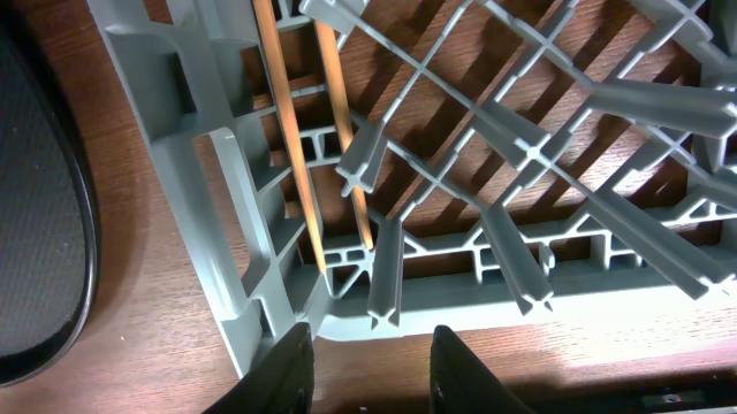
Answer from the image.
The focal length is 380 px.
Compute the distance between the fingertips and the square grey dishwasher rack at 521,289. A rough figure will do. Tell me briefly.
It measures 6 centimeters.
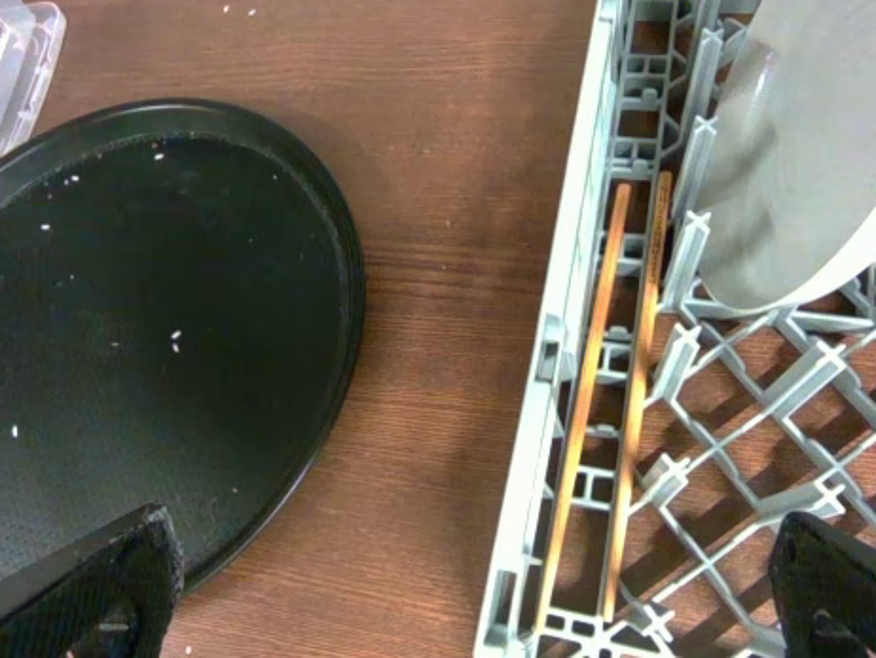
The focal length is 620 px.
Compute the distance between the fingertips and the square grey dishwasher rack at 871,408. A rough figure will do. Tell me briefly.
It measures 28 centimeters.
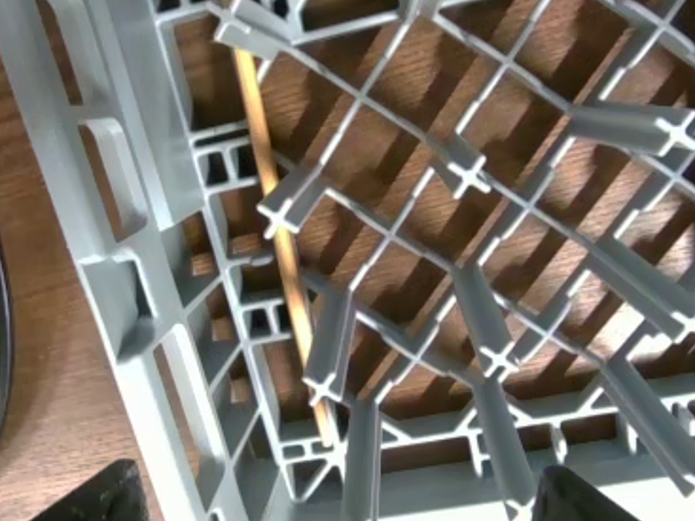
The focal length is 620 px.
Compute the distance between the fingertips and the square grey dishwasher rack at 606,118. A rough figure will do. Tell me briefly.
It measures 15 centimeters.
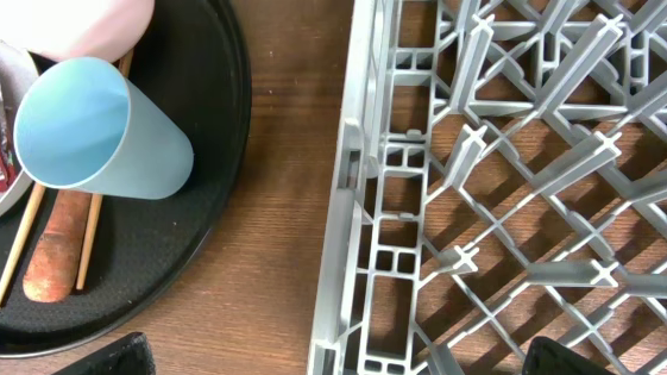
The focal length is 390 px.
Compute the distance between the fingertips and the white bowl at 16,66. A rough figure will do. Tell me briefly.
It measures 39 centimeters.
